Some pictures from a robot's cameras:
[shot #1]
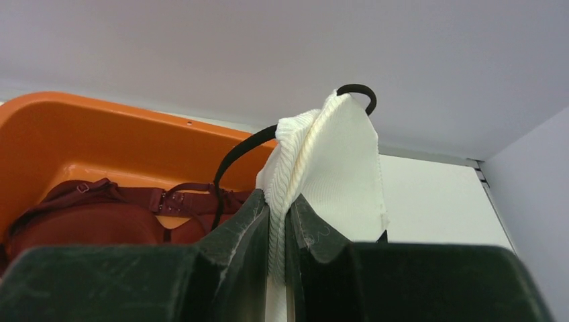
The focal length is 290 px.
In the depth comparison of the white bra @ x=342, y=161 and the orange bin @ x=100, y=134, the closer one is the white bra.
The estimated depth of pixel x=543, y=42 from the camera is 40.1 centimetres.
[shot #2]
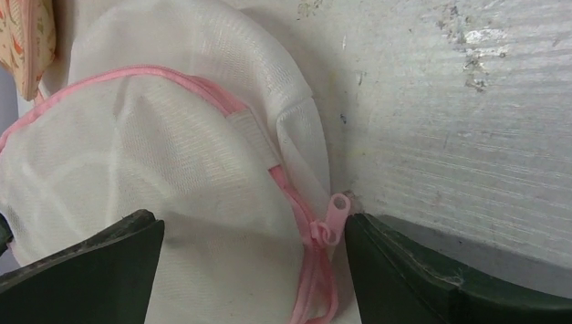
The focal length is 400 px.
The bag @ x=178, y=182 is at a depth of 14.3 centimetres.
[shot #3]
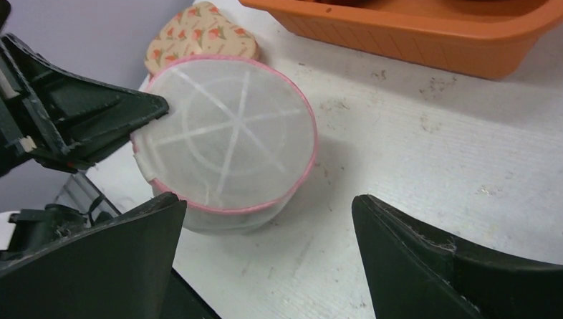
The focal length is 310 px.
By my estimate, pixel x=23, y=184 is 61.3 centimetres from the camera.
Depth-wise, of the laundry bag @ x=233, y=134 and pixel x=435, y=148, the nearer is the laundry bag @ x=233, y=134.
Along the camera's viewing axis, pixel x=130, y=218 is 10.4 centimetres out.
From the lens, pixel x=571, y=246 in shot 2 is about 11.0 centimetres away.
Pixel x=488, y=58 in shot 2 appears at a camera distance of 12.1 centimetres.
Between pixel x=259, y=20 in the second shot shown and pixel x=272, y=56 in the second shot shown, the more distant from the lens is pixel x=259, y=20 in the second shot shown.
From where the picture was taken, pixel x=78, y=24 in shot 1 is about 35.7 centimetres away.
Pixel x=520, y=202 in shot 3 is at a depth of 26.8 centimetres.
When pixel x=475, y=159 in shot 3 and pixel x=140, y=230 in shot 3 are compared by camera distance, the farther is pixel x=475, y=159 in shot 3.
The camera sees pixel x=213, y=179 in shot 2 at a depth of 14.0 centimetres.
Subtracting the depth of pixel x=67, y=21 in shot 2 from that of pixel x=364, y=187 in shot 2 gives -25.0 centimetres.
